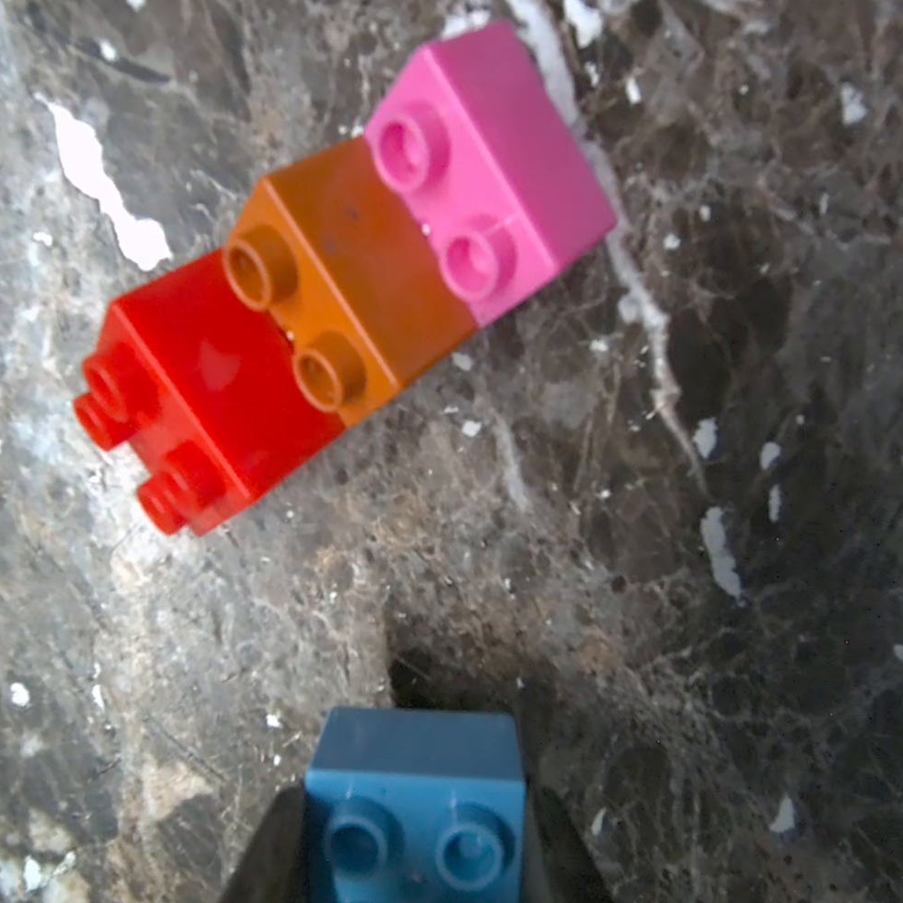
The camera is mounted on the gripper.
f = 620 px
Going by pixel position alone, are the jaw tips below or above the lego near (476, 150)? Below
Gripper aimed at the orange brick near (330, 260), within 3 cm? No
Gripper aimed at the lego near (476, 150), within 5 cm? No
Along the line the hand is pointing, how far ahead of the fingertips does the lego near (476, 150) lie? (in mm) 25 mm
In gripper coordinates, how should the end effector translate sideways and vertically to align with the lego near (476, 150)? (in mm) 9 mm right and 87 mm up
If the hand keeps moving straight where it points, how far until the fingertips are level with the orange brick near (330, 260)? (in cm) 2 cm
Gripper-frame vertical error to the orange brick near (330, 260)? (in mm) 74 mm up
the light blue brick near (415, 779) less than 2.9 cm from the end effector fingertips Yes
